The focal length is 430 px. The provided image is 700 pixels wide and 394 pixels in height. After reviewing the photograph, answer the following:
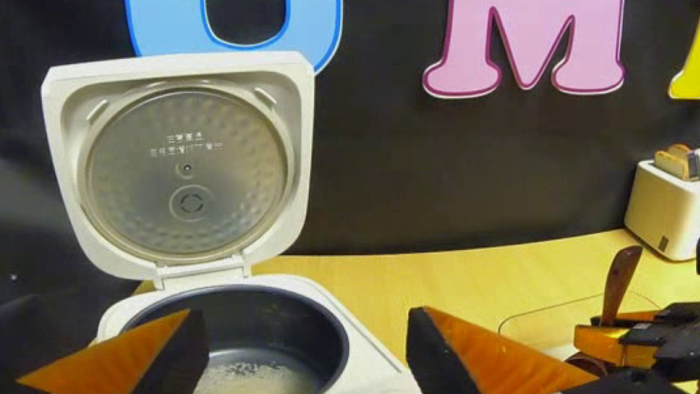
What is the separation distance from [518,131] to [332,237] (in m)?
0.355

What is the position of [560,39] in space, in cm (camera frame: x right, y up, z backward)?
(30.9, 23.7, -50.5)

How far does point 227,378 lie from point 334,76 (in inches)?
17.48

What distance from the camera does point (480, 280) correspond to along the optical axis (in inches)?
26.52

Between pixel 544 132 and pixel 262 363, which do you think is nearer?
pixel 262 363

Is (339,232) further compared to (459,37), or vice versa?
(339,232)

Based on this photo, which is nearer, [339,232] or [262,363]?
[262,363]

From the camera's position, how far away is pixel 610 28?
49.4 centimetres

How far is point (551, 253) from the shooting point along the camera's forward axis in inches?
28.79

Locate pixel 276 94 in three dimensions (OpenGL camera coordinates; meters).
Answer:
(-0.066, 0.104, -0.362)

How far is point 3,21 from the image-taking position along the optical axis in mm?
411

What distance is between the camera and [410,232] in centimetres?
70.7

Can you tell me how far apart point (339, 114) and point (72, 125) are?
0.351 metres

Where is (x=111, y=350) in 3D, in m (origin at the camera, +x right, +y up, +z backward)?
(-0.073, -0.060, -0.112)

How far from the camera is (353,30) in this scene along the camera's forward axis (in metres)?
0.489

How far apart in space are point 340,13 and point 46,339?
2.791 feet

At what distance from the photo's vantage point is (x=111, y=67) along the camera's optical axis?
0.275 metres

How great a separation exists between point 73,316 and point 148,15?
66.9 cm

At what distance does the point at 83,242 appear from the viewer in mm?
337

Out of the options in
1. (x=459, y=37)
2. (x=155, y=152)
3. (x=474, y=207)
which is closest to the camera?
(x=155, y=152)

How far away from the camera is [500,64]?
1.724ft

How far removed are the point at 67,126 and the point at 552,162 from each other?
2.214ft

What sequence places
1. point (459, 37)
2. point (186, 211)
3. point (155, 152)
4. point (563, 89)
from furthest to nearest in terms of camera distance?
point (563, 89) > point (459, 37) > point (186, 211) > point (155, 152)
